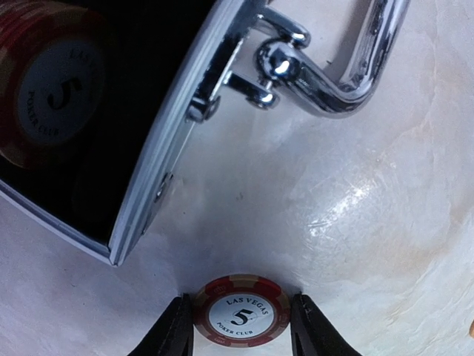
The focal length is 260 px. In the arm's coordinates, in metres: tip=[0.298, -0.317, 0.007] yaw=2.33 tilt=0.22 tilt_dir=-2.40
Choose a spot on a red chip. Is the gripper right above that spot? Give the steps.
Red chip: at (242, 318)
Going straight down, the gripper lands at: (241, 308)
Offset right in the picture ≈ 0.001 m
Offset up in the picture ≈ -0.002 m
Picture right, in the arm's axes = (cos(yaw), sin(yaw)) = (cos(2.33), sin(2.33)) = (-0.688, 0.725)
Picture up, in the arm's axes = (-sin(yaw), cos(yaw)) = (-0.725, -0.688)
Move = offset right × picture right + offset up × picture up = 0.001 × (-0.688, 0.725) + (-0.002) × (-0.725, -0.688) = (0.001, 0.002) m
Goal = tip + move = (0.298, -0.317) + (0.001, 0.002) = (0.299, -0.315) m
Length of the move = √(0.001² + 0.002²) = 0.002 m
Lined up (within 0.02 m)? 0.002 < 0.02, so yes
